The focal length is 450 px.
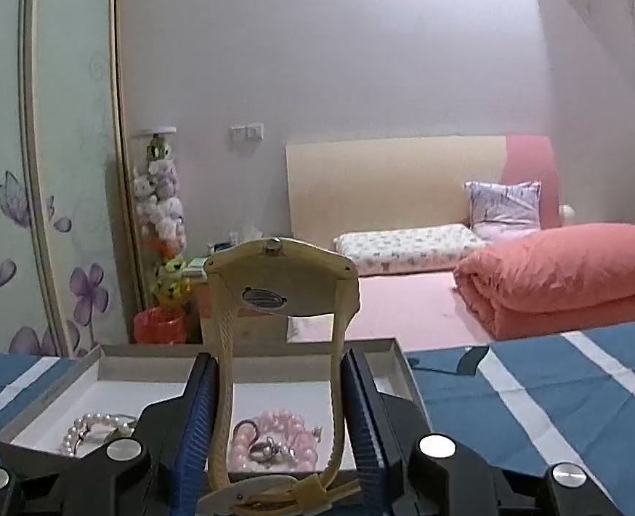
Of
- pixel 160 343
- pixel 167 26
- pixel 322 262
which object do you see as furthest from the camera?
pixel 167 26

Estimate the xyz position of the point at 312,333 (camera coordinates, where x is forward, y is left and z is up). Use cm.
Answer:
(134.9, 1.3, -22.8)

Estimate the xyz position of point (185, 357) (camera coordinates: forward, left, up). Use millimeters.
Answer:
(451, 138, -106)

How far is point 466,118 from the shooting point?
2.234 metres

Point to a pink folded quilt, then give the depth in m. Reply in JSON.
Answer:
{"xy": [572, 280], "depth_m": 1.088}

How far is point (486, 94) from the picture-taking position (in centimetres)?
220.8

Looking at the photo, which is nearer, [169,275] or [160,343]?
[160,343]

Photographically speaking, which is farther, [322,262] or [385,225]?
[385,225]

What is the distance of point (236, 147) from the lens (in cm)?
225.1

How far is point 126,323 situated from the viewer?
7.114ft

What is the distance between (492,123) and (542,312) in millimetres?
1465

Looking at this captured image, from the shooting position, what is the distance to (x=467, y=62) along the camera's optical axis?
7.133ft

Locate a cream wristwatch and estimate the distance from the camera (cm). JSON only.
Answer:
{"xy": [278, 288], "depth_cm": 13.8}

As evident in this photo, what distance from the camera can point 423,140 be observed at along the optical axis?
7.198 feet

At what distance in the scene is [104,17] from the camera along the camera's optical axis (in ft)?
6.426

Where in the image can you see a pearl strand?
(83, 426)

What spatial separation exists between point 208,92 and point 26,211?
1.184 meters

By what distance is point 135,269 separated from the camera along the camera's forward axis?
2.307 meters

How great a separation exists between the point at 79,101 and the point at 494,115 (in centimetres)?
210.8

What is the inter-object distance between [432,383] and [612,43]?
287.9 centimetres
